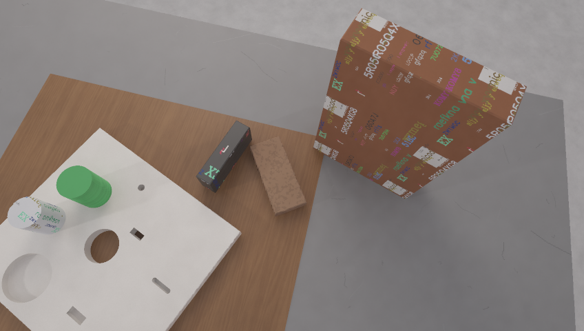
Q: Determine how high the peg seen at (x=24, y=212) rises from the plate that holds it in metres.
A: 0.033
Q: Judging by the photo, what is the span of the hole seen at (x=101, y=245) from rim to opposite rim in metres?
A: 0.029
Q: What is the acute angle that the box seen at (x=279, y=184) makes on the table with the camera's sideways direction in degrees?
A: 68
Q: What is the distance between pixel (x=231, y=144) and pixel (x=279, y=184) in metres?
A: 0.058
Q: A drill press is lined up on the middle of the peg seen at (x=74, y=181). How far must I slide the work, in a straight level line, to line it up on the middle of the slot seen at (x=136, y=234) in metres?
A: 0.056
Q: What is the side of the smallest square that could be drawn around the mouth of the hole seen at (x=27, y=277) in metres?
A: 0.039
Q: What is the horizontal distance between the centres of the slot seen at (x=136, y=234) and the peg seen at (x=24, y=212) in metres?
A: 0.077
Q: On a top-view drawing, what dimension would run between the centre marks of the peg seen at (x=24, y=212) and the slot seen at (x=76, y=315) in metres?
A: 0.086
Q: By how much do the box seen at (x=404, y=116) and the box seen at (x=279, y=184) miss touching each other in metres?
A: 0.029
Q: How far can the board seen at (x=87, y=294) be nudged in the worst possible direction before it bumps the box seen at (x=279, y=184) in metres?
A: 0.034
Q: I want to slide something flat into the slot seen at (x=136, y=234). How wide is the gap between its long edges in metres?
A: 0.006
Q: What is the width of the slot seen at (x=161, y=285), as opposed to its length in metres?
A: 0.004
